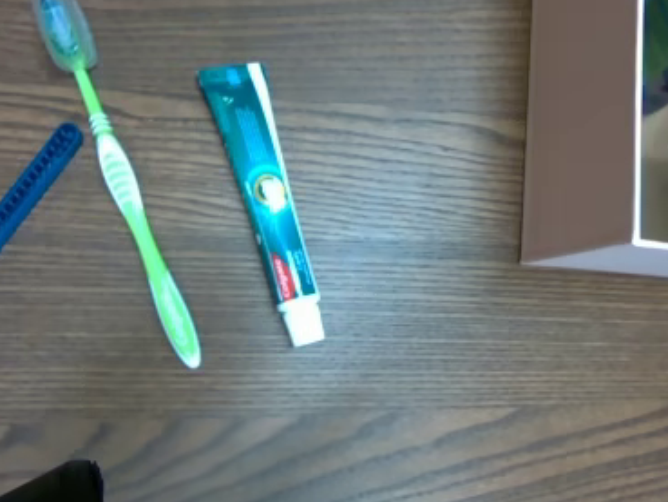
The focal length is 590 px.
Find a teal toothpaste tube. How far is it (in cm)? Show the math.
Position in the image: (234, 84)
Opposite edges: (227, 65), (319, 340)
Apparent span = sqrt((319 - 227)^2 + (340 - 65)^2) = 290 px
Physical span: about 14.5 cm
Distance from the camera = focal length * physical span / apparent span = 590 * 14.5 / 290 = 29.5 cm
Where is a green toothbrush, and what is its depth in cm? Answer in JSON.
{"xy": [64, 29], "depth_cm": 26.3}
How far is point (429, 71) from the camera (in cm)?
32.6
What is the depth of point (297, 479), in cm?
29.6
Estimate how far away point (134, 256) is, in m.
0.284
